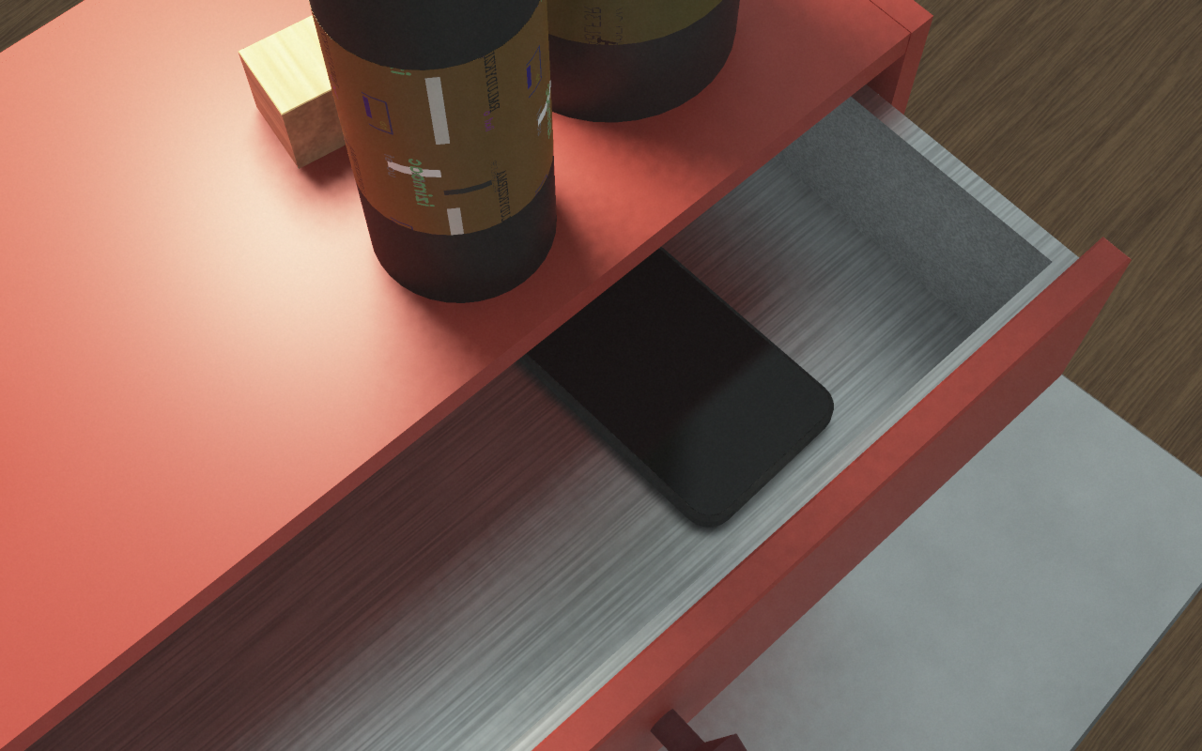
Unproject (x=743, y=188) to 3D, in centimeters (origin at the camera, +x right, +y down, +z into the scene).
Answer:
(5.7, -7.5, 60.3)

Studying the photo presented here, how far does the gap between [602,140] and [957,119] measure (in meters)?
1.662

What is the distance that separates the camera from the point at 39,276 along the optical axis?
471mm

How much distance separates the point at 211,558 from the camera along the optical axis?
16.91 inches

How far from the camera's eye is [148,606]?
42.3 centimetres

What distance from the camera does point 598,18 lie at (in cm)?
45.2

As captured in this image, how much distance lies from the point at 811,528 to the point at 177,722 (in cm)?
22.5

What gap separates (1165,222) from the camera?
1.985 m

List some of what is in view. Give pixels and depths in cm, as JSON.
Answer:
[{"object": "phone", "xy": [683, 389], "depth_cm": 55.3}]

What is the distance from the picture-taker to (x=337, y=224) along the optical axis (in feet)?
1.575

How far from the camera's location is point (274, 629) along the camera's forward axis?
521mm

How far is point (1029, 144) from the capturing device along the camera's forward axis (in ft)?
6.698

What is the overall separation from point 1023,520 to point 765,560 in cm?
47.6

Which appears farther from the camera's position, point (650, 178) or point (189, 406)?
point (650, 178)

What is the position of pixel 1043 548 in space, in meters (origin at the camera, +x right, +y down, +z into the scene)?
(0.256, 0.100, 0.867)

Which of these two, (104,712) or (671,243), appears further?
(671,243)

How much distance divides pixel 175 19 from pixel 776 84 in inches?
8.18

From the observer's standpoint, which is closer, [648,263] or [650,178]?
[650,178]
